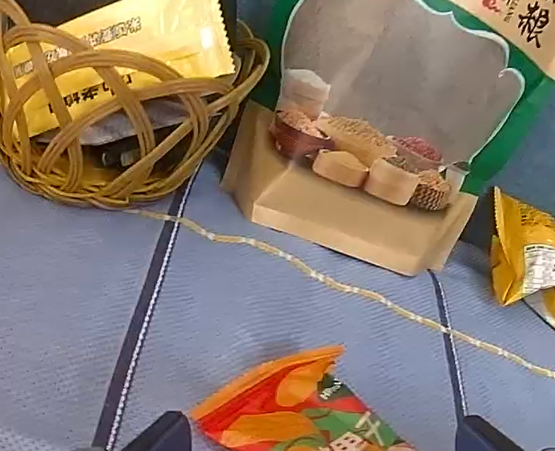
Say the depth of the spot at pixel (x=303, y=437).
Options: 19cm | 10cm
19cm

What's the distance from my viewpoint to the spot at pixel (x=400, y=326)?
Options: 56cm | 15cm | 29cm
29cm

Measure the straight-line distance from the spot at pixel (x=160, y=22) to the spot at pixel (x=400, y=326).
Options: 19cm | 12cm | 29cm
19cm

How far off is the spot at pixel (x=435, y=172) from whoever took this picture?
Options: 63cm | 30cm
30cm

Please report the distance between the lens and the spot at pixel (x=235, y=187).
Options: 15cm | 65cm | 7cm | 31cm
31cm

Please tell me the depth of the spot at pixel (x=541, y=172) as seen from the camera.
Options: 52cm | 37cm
37cm

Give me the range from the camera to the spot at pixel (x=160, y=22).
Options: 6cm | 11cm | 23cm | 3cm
23cm

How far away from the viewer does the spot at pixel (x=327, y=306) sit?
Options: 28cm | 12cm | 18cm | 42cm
28cm

